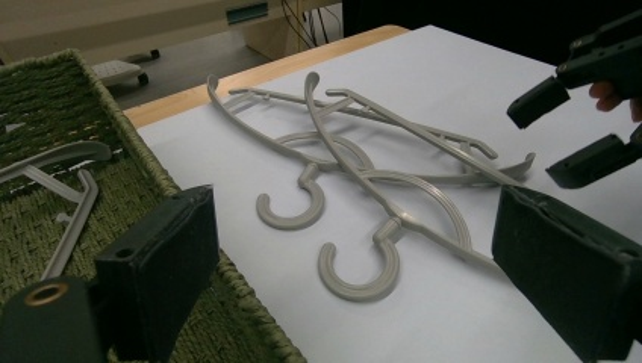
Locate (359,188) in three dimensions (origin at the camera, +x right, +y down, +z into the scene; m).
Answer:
(0.038, 0.007, 0.331)

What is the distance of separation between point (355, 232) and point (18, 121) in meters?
0.317

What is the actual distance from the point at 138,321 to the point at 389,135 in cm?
36.4

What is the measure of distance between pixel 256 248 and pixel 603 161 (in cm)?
25.0

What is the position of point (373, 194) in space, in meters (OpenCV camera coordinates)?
(0.048, 0.012, 0.306)

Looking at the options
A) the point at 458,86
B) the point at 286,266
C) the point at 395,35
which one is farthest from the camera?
the point at 395,35

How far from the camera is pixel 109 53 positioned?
120.8cm

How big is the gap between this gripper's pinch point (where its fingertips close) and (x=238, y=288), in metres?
0.053

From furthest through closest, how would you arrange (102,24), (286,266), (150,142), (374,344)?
(102,24)
(150,142)
(286,266)
(374,344)

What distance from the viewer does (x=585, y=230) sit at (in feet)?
0.222

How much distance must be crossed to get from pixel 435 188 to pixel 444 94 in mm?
221

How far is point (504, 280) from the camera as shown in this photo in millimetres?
258

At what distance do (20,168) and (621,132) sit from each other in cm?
63.5

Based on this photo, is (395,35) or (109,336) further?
(395,35)

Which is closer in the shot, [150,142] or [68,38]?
[150,142]

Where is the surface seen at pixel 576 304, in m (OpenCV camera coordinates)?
(0.054, 0.026, 0.069)

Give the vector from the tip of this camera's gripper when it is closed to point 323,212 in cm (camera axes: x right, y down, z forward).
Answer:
(-0.8, 2.2, 19.6)

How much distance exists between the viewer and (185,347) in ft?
0.712

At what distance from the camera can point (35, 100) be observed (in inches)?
11.44

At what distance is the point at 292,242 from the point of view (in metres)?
0.283

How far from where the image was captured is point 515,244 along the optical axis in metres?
0.085

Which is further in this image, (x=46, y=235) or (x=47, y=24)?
(x=47, y=24)

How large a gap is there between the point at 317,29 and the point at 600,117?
1.759 m

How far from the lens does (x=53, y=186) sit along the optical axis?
0.286m

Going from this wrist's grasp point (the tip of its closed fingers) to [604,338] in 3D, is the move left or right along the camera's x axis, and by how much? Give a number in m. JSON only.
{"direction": "right", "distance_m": 0.045}

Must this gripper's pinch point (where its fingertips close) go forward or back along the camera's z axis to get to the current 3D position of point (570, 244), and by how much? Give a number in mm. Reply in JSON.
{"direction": "back", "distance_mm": 45}

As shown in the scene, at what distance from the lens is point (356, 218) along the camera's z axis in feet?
0.995
